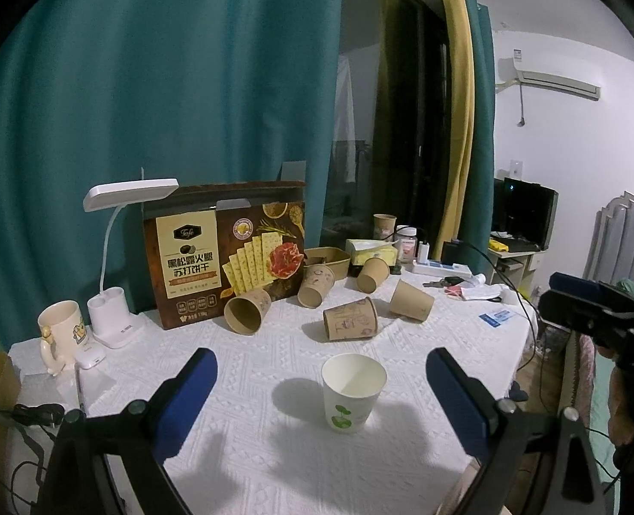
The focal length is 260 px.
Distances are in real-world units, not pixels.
How distant is the spot at (403, 362) from the spot at (112, 149)? 66.0 centimetres.
How distant is the spot at (371, 54) from the spot at (292, 179)? 127.1 centimetres.
How distant is the spot at (155, 277) from the spot at (357, 407)? 38.5 centimetres.
How do the spot at (357, 407) and the spot at (155, 277) compare, which is closer to the camera? The spot at (357, 407).
What's the depth to the spot at (371, 54)? 121.7 centimetres.
Give me the depth of the spot at (403, 362). 39.2 centimetres.
From the viewpoint of this shot, is the spot at (288, 167) under 110 centimetres away? Reply YES or NO. YES.
